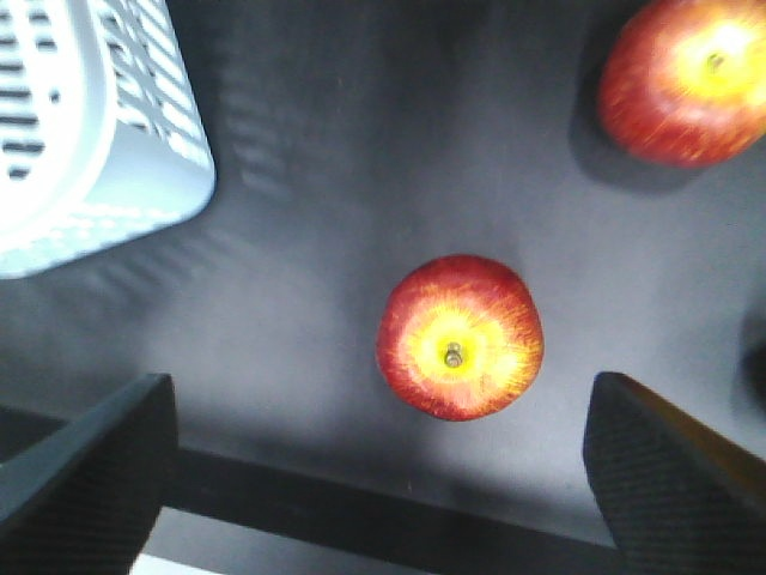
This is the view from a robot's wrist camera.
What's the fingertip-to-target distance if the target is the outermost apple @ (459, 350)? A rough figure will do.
5 inches

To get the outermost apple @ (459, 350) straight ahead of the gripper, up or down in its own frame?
down

